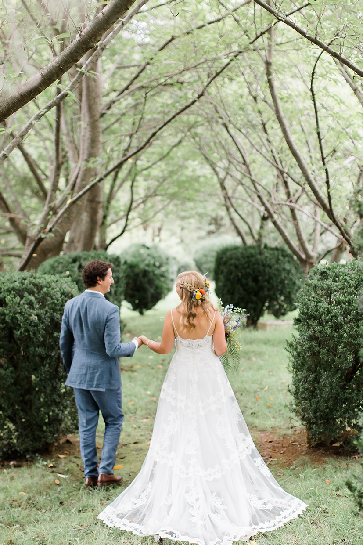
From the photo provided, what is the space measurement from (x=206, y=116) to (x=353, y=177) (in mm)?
2949

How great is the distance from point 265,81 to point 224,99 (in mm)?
1146

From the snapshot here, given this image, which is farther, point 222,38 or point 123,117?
point 123,117

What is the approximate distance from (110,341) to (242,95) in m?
5.55

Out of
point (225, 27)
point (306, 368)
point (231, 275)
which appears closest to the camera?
point (306, 368)

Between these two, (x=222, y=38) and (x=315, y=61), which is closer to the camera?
(x=315, y=61)

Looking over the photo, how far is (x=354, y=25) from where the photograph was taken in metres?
4.19

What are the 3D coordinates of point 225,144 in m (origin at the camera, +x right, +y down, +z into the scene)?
(0.90, -2.58, 9.82)

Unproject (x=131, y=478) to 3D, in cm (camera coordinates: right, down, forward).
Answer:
(-48, 198, 460)

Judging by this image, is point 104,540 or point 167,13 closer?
point 104,540

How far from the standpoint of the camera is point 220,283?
11458mm

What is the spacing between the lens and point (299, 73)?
693cm

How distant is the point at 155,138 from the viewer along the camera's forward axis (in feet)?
32.2

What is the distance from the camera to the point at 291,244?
7.72m

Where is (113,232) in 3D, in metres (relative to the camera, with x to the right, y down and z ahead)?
(-3.04, -1.79, 21.61)

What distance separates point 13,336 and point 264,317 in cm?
862

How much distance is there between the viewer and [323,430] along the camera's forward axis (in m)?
4.61

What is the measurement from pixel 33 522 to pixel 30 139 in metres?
9.28

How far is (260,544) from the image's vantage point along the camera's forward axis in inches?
132

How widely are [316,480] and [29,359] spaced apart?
9.51 feet

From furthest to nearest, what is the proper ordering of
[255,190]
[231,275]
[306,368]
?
[231,275]
[255,190]
[306,368]

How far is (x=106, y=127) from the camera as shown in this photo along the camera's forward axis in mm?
9505

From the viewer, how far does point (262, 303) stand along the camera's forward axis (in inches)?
434
